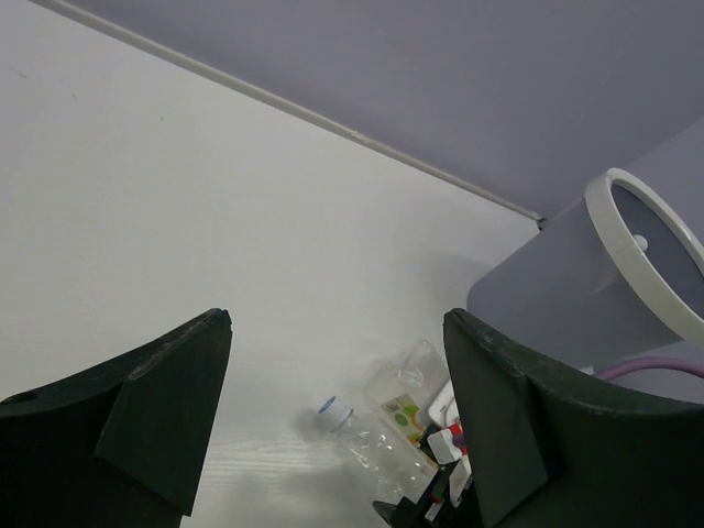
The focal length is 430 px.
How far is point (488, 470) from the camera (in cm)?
10.8
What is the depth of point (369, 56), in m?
0.663
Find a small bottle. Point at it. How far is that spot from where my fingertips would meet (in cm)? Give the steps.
Where the fingertips would meet: pixel (338, 317), depth ≈ 14.9 cm
Small bottle: pixel (385, 464), depth ≈ 47.4 cm
Ahead = object depth − fingertip depth = 47.4 − 14.9 = 32.5 cm
Right of the fingertips ≈ 3.9 cm
Down from the fingertips ≈ 19.9 cm
Distance = √(ahead² + right² + down²) = √(32.5² + 3.9² + 19.9²) = 38.3 cm
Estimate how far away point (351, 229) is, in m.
0.635
